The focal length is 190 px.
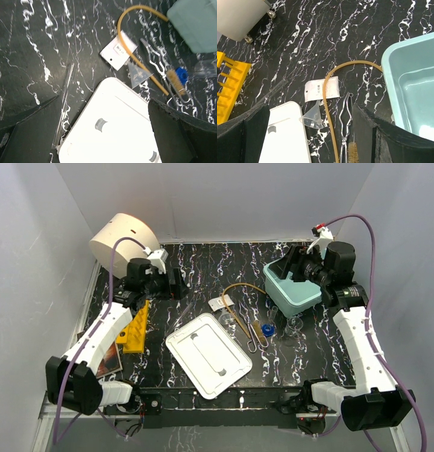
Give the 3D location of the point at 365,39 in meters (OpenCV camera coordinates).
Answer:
(0.106, -0.111, 0.506)

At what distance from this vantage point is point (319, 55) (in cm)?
55.1

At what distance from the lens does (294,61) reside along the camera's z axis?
583 millimetres

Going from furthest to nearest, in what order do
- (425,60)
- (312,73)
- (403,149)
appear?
(312,73)
(425,60)
(403,149)

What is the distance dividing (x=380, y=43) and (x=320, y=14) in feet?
0.736

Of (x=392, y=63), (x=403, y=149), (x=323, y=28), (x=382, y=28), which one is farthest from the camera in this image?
(x=323, y=28)

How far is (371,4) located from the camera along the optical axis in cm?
53.5

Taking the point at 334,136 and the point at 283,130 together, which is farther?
the point at 283,130

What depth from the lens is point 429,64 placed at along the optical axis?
1.202 feet

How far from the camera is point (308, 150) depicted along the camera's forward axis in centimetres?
45.7

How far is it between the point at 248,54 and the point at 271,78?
0.164 meters

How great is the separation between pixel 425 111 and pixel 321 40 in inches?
13.18

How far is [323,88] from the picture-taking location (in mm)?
492

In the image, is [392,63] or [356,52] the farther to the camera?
[356,52]

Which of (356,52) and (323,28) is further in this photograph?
(323,28)

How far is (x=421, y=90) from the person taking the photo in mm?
405

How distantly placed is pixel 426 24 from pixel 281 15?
467 millimetres

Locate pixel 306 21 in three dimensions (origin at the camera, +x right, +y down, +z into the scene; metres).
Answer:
(-0.062, -0.195, 0.616)

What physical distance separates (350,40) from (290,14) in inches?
10.52

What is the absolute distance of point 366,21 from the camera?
0.523 metres

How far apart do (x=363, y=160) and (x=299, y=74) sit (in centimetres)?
46.1

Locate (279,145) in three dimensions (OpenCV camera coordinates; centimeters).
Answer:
(-12.5, 17.3, 50.3)

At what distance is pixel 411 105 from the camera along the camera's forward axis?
0.404 meters
